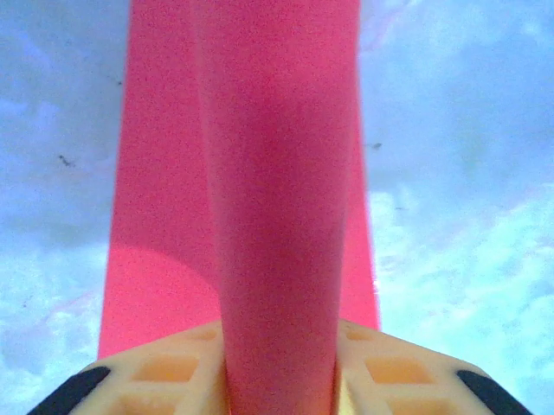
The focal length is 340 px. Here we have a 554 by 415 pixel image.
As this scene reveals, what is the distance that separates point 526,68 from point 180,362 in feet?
0.52

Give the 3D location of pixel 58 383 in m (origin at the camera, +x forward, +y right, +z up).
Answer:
(0.128, -0.083, -0.067)

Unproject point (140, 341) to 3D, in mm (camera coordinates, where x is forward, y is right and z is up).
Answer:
(123, -50, -49)

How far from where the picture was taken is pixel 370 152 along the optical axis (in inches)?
5.06

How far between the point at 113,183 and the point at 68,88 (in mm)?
31

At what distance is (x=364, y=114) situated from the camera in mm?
124

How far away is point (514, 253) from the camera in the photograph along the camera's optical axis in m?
0.16

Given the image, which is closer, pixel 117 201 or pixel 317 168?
pixel 317 168

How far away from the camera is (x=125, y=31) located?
0.330 feet

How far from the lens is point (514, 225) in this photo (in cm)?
15.3

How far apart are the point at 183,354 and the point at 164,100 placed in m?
0.07

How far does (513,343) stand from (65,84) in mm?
228

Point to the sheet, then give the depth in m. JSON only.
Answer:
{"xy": [277, 173], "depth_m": 0.043}

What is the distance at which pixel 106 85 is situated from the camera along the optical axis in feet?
0.34

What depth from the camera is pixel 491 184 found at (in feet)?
0.47

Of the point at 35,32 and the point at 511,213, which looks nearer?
the point at 35,32

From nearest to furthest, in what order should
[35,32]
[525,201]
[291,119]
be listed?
[291,119] → [35,32] → [525,201]

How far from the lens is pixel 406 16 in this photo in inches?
4.61
